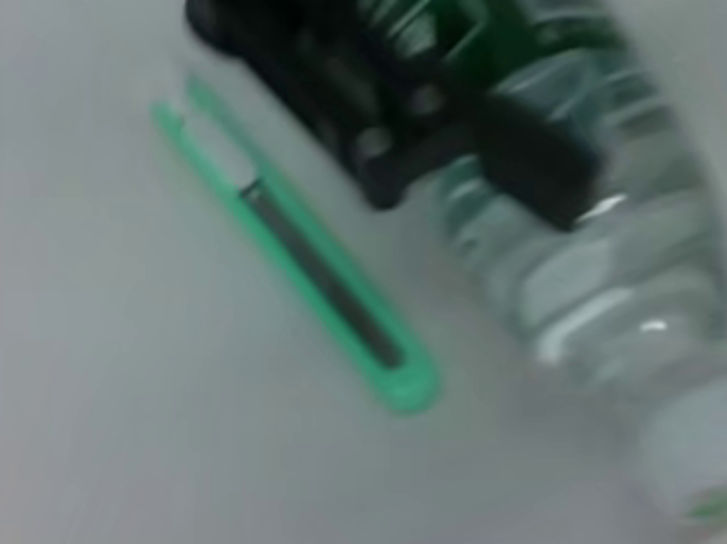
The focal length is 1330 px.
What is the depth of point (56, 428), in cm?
33.8
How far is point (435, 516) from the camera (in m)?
0.310
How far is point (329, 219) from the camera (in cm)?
35.5
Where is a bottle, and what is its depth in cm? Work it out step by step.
Pixel: (615, 305)
Endpoints: (484, 285), (692, 149)
Span in pixels = √((692 - 484)² + (285 - 149)²) = 249 px
Real span ≈ 5.5 cm
Depth = focal length × real span / span in pixels = 1330 × 5.5 / 249 = 29.4 cm
